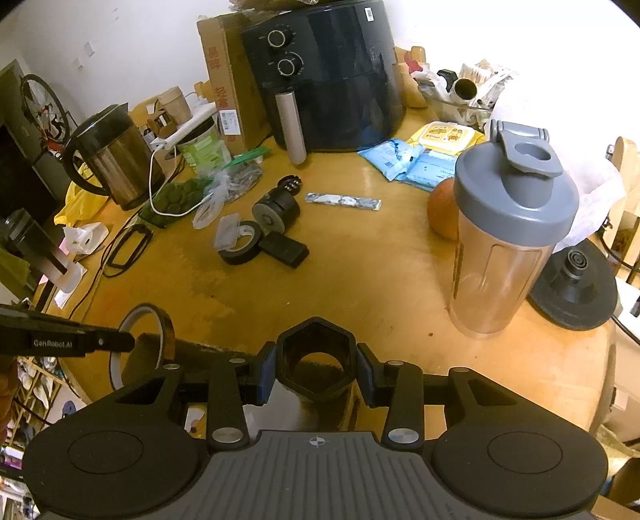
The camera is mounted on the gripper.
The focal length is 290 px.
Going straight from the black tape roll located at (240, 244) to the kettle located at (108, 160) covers 47 centimetres.
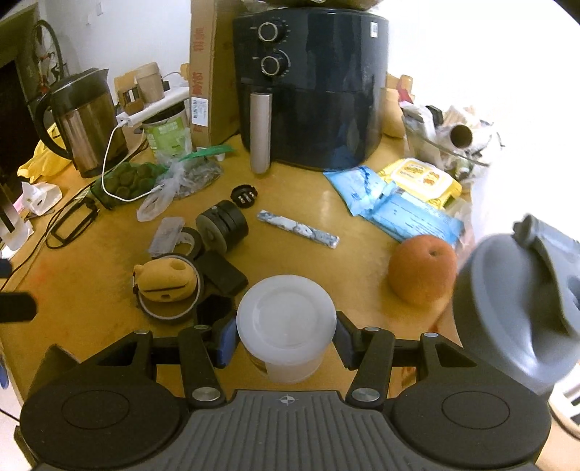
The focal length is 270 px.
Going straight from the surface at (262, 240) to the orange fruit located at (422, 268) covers 20 centimetres.
